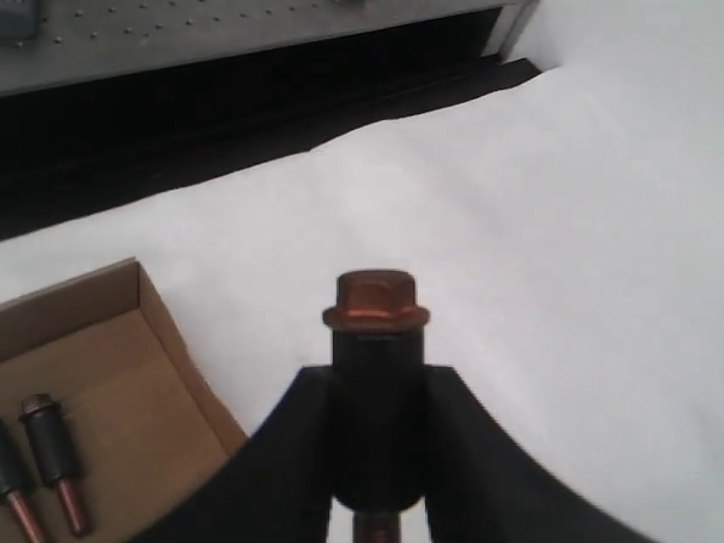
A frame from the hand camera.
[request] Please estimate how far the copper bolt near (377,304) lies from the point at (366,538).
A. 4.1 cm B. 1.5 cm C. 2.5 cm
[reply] A
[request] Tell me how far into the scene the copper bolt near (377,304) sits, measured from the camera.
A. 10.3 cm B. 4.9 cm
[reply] A
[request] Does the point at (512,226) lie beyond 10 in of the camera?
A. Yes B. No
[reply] A
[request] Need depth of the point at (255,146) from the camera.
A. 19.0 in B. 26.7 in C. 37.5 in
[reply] A
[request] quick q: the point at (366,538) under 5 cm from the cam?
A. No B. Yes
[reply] A
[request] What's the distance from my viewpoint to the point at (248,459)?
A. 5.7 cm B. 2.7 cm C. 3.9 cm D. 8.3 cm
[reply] D
